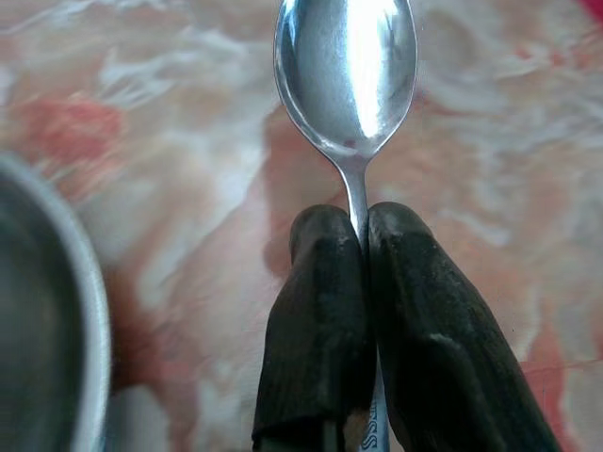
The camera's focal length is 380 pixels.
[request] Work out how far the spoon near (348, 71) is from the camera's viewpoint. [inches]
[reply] I'd estimate 4.3 inches.
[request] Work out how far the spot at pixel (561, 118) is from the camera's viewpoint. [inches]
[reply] I'd estimate 8.9 inches.
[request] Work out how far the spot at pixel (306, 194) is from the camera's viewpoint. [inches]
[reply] I'd estimate 6.7 inches.
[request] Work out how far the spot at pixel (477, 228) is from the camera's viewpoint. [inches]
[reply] I'd estimate 7.0 inches.
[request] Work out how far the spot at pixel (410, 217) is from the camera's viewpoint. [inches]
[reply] I'd estimate 3.4 inches.
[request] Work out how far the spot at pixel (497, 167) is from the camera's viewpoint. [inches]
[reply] I'd estimate 7.8 inches.
